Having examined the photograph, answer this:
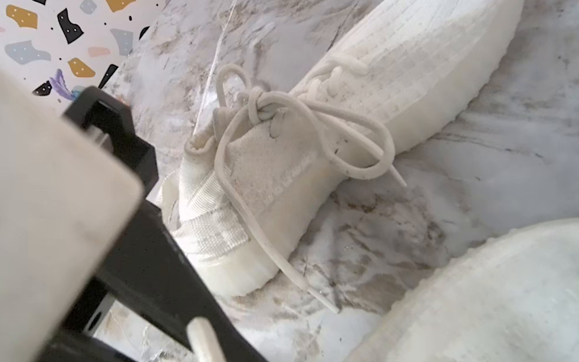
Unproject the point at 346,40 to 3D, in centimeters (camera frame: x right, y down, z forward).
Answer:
(3.2, -7.6, 23.9)

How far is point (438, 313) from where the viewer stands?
145mm

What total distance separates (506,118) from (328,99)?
0.085m

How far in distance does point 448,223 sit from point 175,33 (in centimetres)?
41.0

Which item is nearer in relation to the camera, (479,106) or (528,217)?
(528,217)

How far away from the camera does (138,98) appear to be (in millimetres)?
476

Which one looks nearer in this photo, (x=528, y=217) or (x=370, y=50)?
(x=528, y=217)

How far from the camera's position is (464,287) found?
14.7 centimetres

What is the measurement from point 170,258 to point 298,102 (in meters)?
0.113

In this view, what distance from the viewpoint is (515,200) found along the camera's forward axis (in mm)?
187

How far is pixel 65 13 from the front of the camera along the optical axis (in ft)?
1.837

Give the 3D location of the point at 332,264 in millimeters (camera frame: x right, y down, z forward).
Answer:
(23, 44, 225)

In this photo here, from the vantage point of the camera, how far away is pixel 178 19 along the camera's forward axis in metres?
0.504

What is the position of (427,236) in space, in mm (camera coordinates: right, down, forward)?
(66, 25, 202)

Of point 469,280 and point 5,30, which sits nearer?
point 469,280

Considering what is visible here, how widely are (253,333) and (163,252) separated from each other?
15.2 cm

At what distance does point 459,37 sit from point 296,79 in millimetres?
133

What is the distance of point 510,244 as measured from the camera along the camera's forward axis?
0.488ft

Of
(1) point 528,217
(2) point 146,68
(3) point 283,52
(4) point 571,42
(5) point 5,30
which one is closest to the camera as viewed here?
(1) point 528,217

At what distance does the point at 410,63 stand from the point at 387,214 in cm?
7.3

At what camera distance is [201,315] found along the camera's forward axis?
102 mm

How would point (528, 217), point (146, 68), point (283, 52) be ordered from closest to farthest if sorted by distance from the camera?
point (528, 217) < point (283, 52) < point (146, 68)

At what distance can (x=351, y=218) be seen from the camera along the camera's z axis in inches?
9.06
